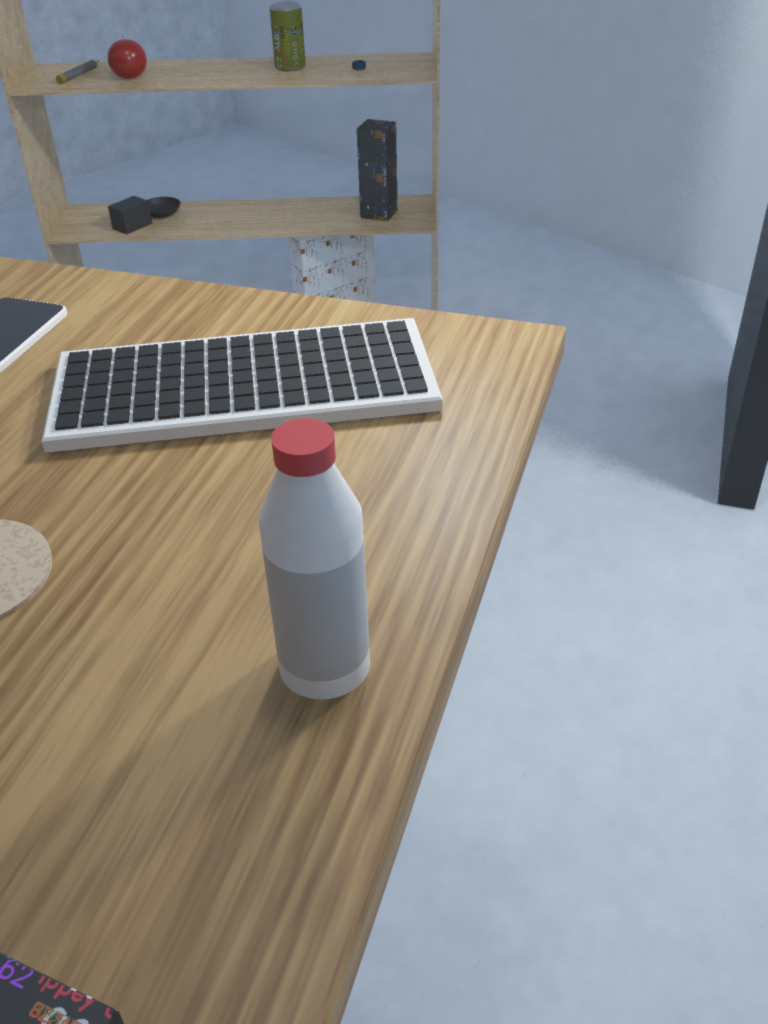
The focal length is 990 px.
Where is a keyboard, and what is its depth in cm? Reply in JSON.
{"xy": [238, 384], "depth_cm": 77.4}
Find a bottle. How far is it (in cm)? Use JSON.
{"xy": [314, 564], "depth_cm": 48.5}
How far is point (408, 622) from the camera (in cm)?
59.4
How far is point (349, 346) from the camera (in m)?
0.815
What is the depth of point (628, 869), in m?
1.354
